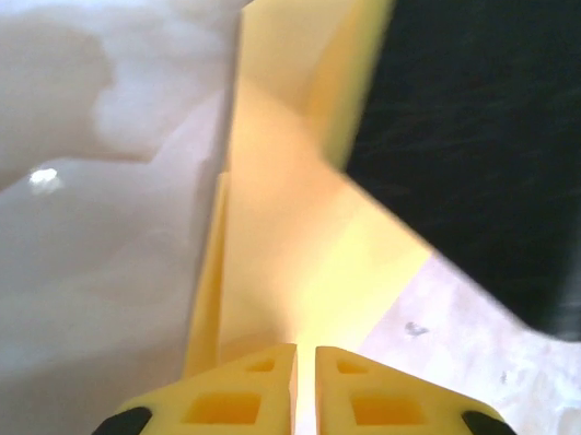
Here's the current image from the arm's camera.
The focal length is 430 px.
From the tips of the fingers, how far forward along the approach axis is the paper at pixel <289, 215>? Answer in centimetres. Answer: I'd say 2.7 centimetres.
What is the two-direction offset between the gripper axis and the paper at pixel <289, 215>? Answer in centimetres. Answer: The gripper should go 0.5 centimetres to the left and 2.3 centimetres up.
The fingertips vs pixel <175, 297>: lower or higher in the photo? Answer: The fingertips are lower in the photo.
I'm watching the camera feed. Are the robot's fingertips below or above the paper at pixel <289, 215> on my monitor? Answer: In the image, the robot's fingertips are below the paper at pixel <289, 215>.
